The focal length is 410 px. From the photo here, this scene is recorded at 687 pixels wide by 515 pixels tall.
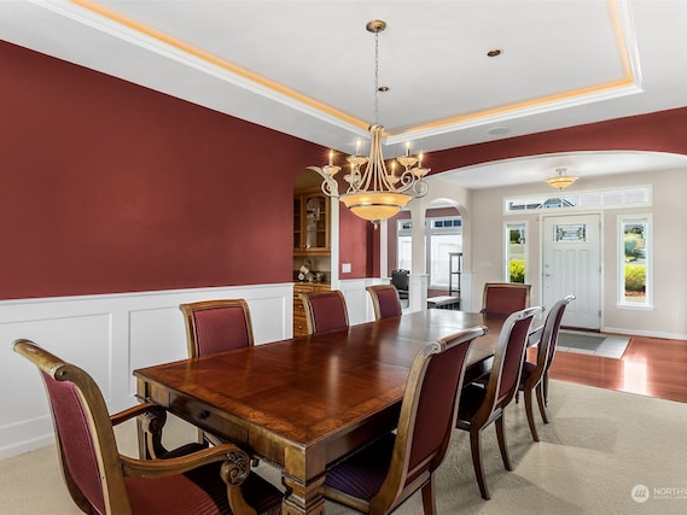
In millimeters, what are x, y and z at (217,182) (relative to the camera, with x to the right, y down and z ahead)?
(-1144, -681, 3660)

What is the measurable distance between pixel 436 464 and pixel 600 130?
370 cm

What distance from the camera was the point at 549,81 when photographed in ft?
10.7

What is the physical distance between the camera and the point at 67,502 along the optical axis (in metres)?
2.03

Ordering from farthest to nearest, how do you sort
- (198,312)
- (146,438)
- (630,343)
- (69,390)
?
(630,343)
(198,312)
(146,438)
(69,390)

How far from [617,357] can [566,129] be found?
9.91 ft

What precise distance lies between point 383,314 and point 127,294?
2.04 metres

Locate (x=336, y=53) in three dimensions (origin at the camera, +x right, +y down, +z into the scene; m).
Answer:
(-0.05, -1.42, 2.81)

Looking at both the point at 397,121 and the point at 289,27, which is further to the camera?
the point at 397,121

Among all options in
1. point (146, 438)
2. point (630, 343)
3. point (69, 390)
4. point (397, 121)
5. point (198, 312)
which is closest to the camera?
point (69, 390)

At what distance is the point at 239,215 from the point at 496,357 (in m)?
2.68

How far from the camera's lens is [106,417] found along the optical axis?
104 centimetres

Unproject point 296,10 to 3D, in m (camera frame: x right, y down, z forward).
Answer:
(-0.27, -1.41, 2.31)

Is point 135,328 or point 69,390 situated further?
point 135,328

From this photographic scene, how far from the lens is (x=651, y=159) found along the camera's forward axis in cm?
583

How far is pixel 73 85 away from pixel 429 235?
356 inches

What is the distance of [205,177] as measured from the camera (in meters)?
3.57

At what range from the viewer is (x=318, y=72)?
3121mm

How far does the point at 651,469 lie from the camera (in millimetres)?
2455

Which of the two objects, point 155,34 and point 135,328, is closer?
point 155,34

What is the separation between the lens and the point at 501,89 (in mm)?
3426

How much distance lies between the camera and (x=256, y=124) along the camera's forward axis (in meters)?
3.99

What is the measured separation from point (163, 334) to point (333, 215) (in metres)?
2.58
